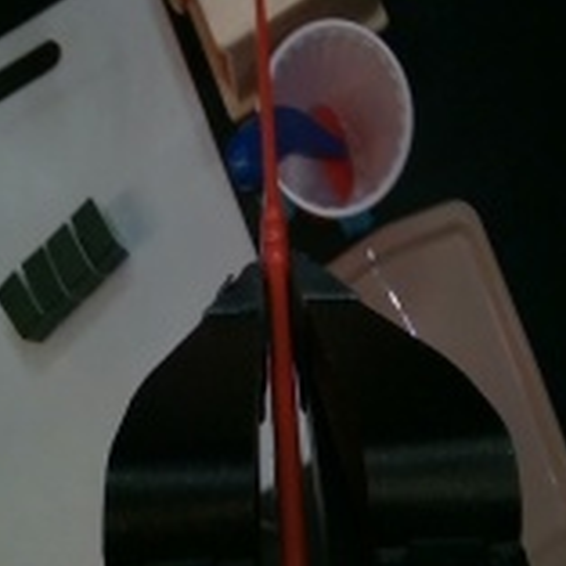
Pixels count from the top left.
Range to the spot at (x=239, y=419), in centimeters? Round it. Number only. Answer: 8
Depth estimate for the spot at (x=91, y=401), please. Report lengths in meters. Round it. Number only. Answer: 0.45
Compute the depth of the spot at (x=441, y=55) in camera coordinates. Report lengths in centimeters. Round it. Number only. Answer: 49
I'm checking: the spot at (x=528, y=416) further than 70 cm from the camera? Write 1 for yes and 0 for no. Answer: 0
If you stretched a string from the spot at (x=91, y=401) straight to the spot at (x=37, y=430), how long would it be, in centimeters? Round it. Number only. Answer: 5
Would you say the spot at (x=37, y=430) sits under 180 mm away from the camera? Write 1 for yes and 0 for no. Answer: 0
